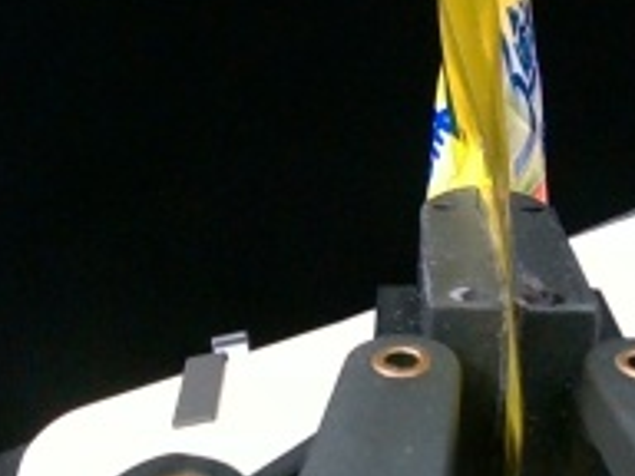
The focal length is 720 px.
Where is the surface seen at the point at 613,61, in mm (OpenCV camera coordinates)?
(395, -236, 907)

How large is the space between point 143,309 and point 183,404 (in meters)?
0.595

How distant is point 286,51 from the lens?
0.798 m

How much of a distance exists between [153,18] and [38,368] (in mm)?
479

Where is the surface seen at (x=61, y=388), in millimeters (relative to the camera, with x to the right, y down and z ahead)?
(-326, 193, 992)

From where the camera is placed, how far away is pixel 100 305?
93.3cm

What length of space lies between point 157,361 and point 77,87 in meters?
0.387

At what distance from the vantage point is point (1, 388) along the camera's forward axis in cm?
97.8

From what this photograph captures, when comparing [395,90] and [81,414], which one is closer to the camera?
[81,414]

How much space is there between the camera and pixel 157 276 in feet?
3.023

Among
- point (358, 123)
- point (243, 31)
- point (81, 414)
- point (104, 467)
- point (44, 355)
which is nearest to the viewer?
point (104, 467)

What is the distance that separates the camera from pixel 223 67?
0.796 metres

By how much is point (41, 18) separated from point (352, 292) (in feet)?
1.655

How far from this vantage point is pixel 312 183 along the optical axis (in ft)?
2.915

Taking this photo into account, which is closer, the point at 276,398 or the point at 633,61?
the point at 276,398

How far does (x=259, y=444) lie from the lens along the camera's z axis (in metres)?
0.338

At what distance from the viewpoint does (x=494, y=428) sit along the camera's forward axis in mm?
79
